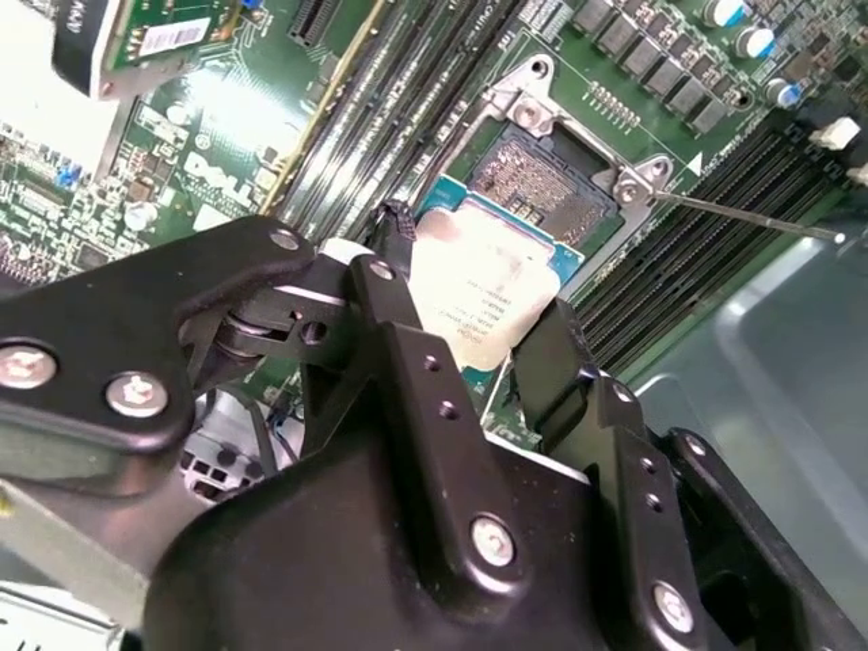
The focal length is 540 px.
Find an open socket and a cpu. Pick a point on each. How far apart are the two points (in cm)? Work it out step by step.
Open socket: pixel (543, 168), depth ~ 19.0 cm
Cpu: pixel (482, 278), depth ~ 14.8 cm
Offset in the image plane ~ 5.0 cm
Depth offset = 19.0 - 14.8 = 4.2 cm
Straight-line distance = sqrt(offset in the image plane**2 + depth offset**2) = sqrt(5.0**2 + 4.2**2) = 6.5 cm
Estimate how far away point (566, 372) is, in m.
0.134
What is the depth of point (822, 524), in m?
0.146
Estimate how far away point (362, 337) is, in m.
0.098
